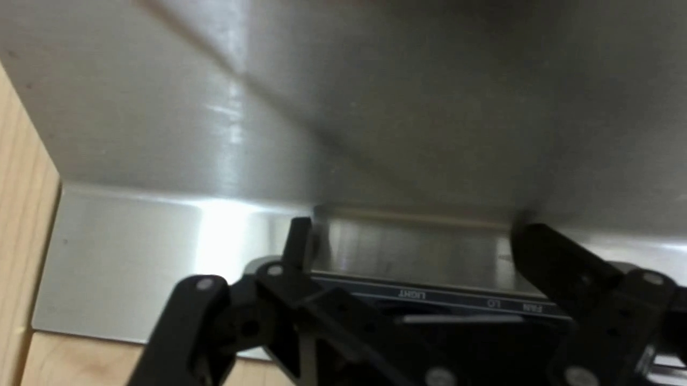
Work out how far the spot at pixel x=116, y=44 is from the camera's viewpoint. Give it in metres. 0.108 m
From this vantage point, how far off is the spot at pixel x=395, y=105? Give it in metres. 0.116 m
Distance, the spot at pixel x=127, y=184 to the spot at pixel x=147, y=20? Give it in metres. 0.097 m
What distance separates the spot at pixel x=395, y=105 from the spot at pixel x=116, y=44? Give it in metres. 0.079 m
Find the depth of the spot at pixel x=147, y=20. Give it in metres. 0.100 m
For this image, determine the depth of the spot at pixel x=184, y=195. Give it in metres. 0.175 m
